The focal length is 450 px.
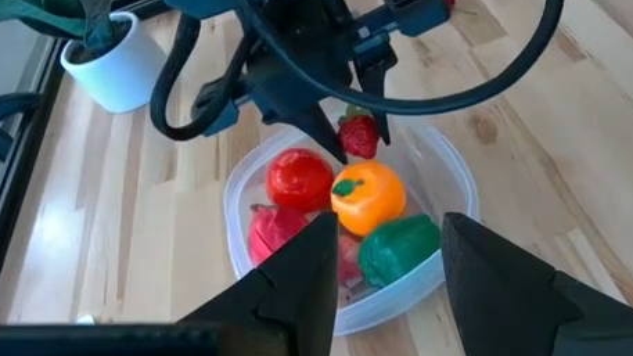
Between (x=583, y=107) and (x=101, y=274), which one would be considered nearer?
(x=583, y=107)

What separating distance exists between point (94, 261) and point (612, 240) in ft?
1.38

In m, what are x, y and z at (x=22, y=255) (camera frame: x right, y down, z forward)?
(-0.284, 0.075, 0.464)

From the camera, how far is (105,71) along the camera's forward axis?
1.649 ft

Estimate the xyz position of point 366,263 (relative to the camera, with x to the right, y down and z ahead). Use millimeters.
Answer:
(32, 54, 285)

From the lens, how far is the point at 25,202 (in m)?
0.51

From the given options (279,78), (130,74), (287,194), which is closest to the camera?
(279,78)

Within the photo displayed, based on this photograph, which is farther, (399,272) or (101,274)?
(101,274)

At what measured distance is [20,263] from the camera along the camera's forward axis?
457mm

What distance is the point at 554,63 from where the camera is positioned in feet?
1.23

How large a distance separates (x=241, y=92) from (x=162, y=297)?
195mm

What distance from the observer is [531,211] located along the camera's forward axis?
1.014 ft

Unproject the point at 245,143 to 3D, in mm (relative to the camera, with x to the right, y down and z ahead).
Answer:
(-68, -35, 450)

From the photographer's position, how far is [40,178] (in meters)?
0.53

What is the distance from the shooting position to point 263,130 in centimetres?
45.2

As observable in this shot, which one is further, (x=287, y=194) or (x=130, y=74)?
(x=130, y=74)

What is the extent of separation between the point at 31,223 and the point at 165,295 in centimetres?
21.0

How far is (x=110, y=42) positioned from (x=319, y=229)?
1.678 ft

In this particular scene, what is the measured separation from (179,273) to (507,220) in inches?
10.39

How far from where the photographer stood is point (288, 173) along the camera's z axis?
1.081 feet

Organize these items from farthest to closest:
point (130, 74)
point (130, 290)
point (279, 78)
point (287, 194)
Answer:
point (130, 74) > point (130, 290) > point (287, 194) > point (279, 78)

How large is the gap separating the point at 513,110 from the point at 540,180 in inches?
2.92

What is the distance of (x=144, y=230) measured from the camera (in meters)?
0.43
